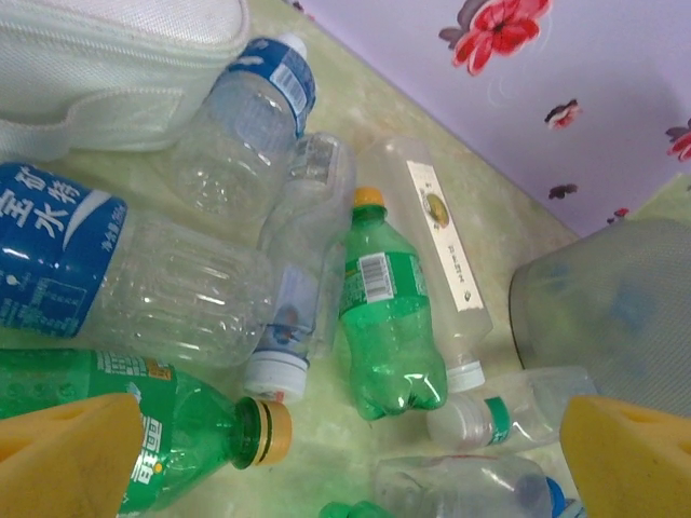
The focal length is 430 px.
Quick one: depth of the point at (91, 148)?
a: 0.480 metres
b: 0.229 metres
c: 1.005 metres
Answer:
b: 0.229 metres
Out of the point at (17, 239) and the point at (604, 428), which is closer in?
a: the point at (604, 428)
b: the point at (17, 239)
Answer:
a: the point at (604, 428)
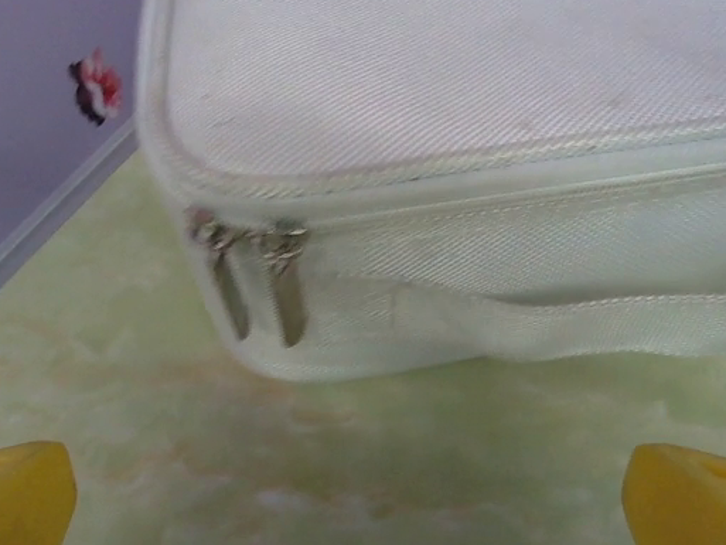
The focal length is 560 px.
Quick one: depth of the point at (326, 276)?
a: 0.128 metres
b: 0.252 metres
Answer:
a: 0.128 metres
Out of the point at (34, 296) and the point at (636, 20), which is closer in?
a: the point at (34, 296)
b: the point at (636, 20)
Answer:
b: the point at (636, 20)
